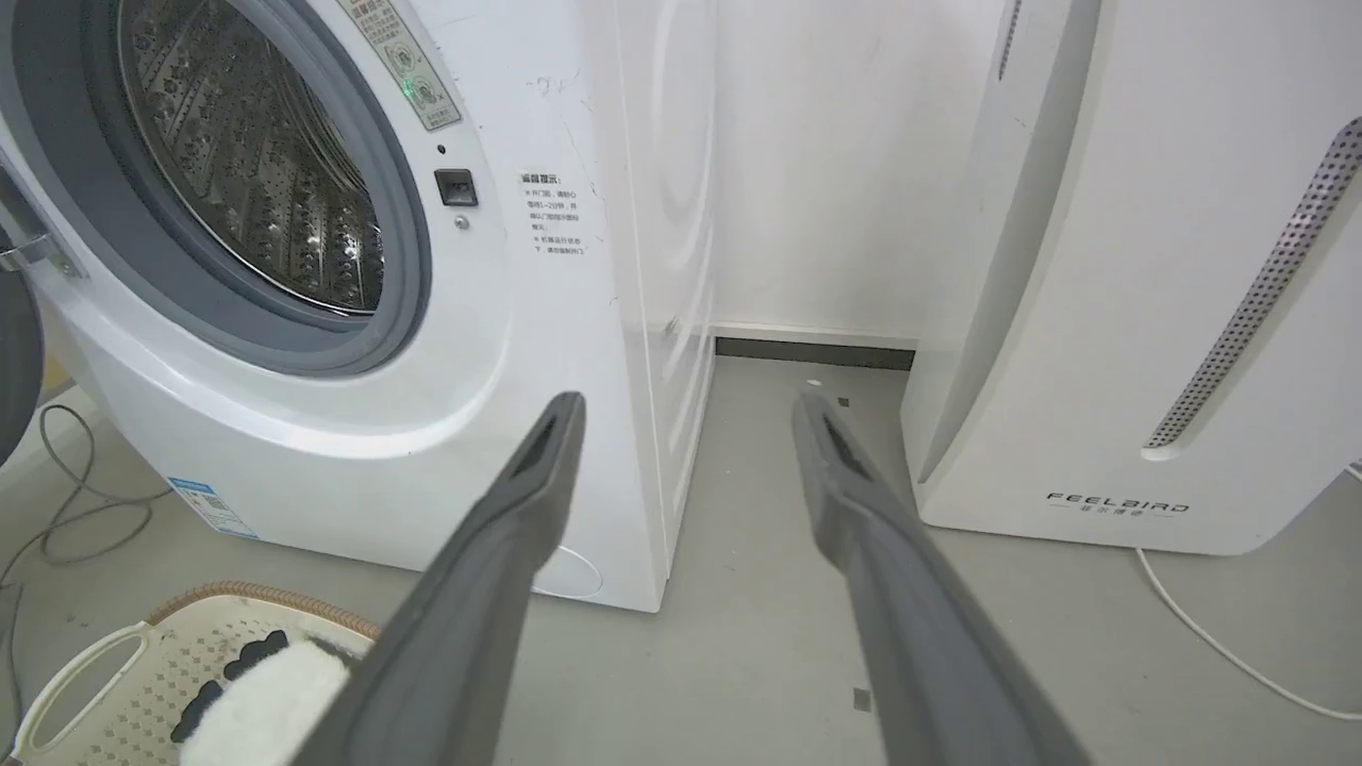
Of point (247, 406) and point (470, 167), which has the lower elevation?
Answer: Point (247, 406).
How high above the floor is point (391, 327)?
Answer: 14.9 inches.
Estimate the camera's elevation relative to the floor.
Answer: 23.0 inches.
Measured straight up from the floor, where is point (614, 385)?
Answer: 14.0 inches.
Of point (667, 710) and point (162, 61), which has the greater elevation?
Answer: Point (162, 61).
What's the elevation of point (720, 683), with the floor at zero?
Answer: 0.0 inches.
